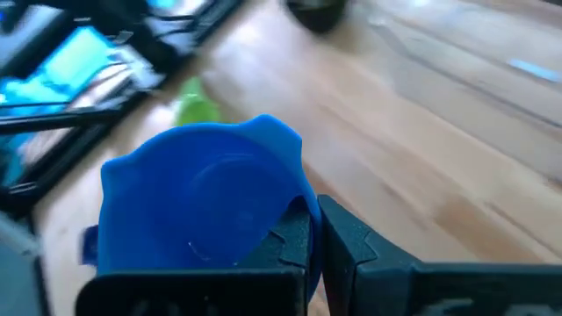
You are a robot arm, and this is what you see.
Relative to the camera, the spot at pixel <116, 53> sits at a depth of 62.7 centimetres.
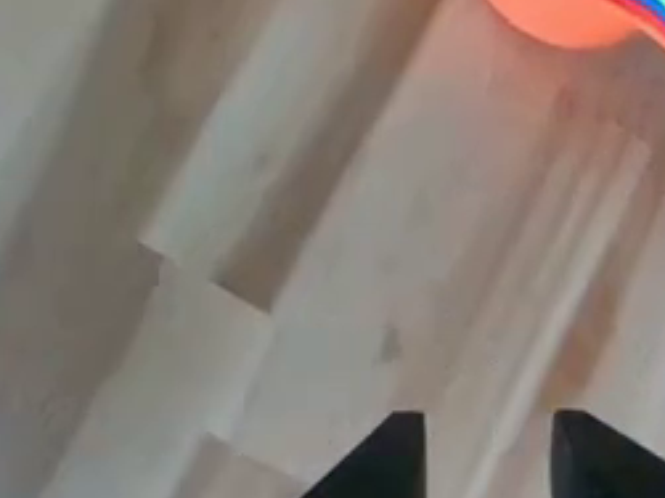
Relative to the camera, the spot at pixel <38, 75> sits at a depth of 25.7 centimetres.
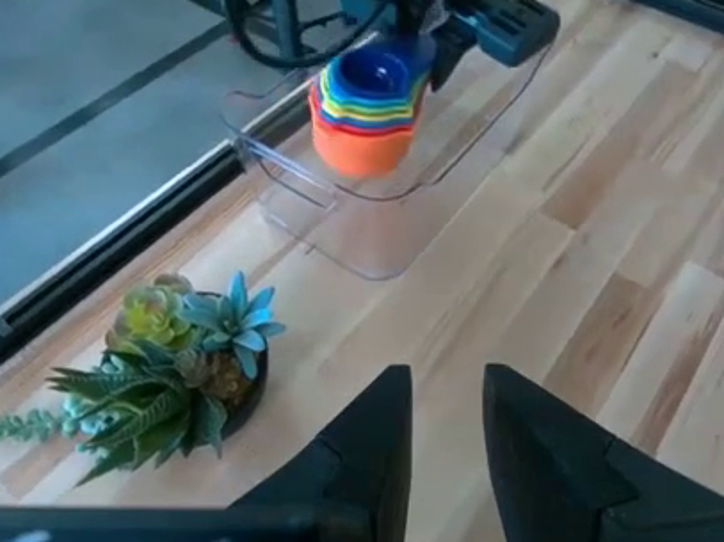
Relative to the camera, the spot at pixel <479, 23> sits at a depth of 38.5 centimetres.
